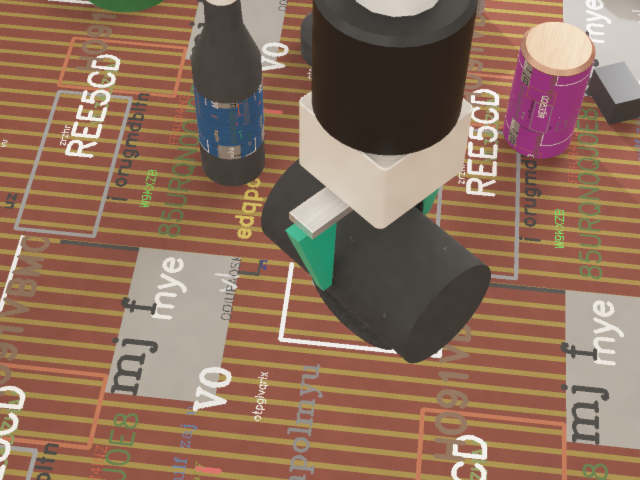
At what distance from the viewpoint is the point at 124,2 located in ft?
4.065

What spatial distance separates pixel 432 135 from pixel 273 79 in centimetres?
68.1

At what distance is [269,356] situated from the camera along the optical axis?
1017 millimetres

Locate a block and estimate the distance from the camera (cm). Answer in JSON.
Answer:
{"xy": [615, 92], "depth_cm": 115.4}

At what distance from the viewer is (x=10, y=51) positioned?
121.5 cm

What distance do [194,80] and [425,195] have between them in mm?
489

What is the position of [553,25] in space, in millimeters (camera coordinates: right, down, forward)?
(208, -191, 1076)

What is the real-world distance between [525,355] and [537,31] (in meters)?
0.288

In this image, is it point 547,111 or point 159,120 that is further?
point 159,120

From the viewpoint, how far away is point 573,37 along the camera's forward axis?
1.068 metres

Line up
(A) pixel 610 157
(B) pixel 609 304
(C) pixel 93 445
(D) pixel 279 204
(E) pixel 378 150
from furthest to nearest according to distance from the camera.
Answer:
(A) pixel 610 157 > (B) pixel 609 304 > (C) pixel 93 445 > (D) pixel 279 204 > (E) pixel 378 150

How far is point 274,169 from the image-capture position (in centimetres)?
113.3

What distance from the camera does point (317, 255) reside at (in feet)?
1.958

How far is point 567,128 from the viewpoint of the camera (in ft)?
3.650

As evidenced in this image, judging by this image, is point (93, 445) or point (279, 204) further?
point (93, 445)

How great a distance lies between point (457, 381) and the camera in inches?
39.58

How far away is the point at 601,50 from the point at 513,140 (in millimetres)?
170

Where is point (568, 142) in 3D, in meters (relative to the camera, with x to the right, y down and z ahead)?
(0.235, -0.092, 1.139)
